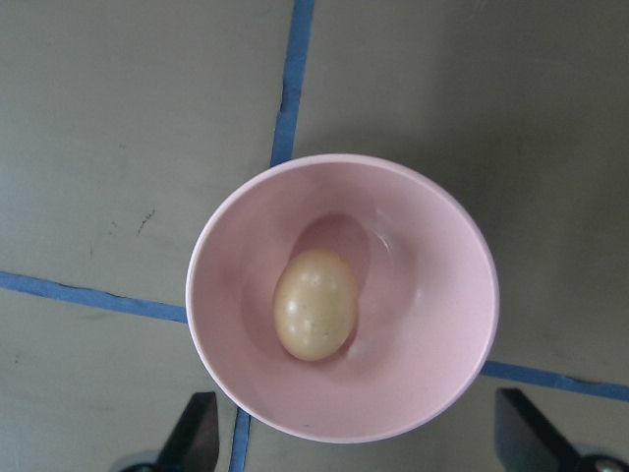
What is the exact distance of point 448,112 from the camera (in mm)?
226

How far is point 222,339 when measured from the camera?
0.717ft

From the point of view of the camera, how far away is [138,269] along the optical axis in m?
0.259

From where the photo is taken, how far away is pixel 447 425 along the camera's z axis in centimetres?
27.2

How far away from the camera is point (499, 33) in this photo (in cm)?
21.5

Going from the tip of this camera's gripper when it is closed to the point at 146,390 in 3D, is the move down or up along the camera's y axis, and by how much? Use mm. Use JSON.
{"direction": "down", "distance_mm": 38}

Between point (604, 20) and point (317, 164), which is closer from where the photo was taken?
point (317, 164)

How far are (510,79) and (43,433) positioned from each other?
0.348 m

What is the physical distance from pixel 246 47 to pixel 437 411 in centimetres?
19.5

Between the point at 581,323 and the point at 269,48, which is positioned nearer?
the point at 269,48

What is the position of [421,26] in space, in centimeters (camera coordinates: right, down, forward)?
(4.9, -10.0, 21.6)

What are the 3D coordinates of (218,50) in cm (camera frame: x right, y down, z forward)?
(-5.0, -9.2, 22.5)

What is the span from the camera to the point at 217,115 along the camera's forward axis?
233mm

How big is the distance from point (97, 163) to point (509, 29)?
0.219 metres

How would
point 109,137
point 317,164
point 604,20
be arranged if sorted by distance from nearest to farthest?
point 317,164 → point 604,20 → point 109,137

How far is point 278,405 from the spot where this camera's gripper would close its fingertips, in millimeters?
71

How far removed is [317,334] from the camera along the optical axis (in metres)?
0.220

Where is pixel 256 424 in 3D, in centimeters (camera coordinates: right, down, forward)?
(-3.9, 11.7, 28.1)

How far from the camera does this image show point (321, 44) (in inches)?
8.72

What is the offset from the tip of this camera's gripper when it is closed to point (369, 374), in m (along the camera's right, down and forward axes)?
(0.014, 0.014, 0.077)

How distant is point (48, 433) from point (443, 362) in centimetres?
25.6

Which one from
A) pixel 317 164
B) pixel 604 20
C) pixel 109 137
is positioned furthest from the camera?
pixel 109 137

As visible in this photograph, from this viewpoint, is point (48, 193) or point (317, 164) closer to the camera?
point (317, 164)

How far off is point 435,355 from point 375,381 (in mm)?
35

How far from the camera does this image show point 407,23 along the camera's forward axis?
216 millimetres

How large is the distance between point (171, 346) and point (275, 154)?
0.429 feet

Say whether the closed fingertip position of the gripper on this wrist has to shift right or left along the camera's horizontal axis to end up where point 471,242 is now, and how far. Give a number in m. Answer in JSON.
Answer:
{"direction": "right", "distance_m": 0.052}
